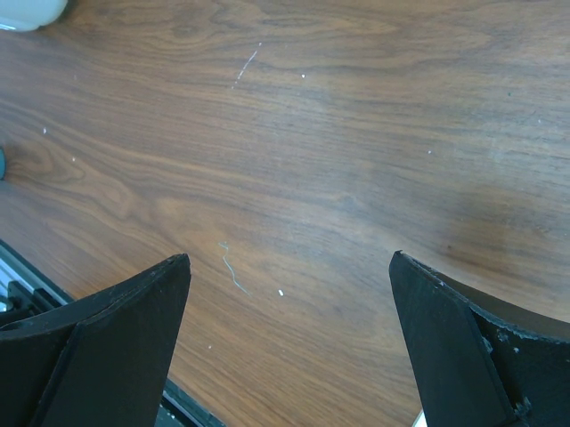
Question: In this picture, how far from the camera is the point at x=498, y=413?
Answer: Roughly 7.4 cm

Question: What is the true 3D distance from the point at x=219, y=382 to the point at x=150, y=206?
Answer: Roughly 19.8 cm

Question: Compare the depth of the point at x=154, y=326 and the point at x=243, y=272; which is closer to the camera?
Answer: The point at x=154, y=326

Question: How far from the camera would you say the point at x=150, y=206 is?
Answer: Roughly 38.1 cm

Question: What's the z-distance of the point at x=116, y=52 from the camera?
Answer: Roughly 39.1 cm

